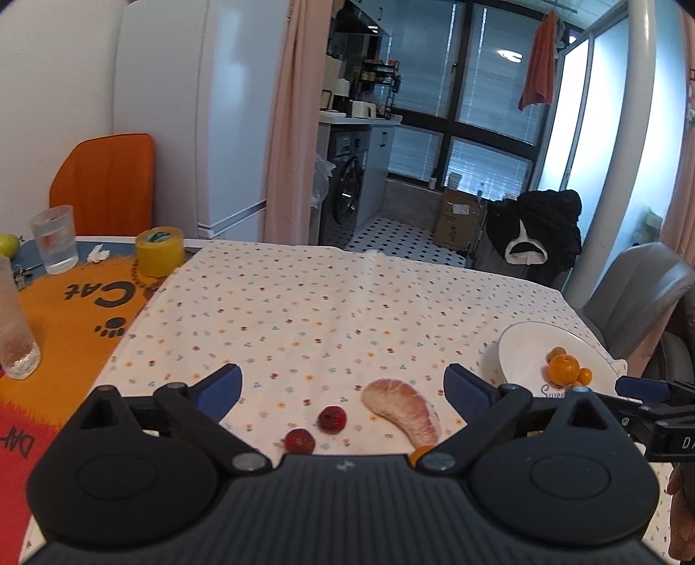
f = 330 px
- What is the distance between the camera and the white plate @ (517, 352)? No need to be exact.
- about 0.36 meters
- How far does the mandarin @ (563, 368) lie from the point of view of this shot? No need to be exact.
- about 0.32 meters
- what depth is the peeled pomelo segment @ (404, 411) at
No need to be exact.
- about 0.28 meters
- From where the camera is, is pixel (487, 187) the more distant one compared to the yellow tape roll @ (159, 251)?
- yes
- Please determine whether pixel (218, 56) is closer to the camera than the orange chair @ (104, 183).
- yes
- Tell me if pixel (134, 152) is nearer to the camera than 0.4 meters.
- no
